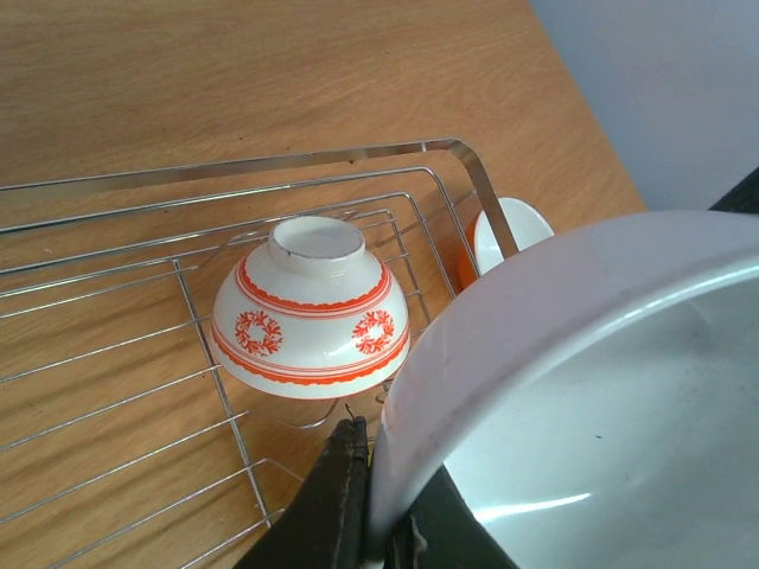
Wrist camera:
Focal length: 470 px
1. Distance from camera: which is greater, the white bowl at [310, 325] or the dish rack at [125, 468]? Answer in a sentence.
My answer is the dish rack.
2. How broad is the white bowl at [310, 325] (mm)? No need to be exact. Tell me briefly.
Probably around 100 millimeters.
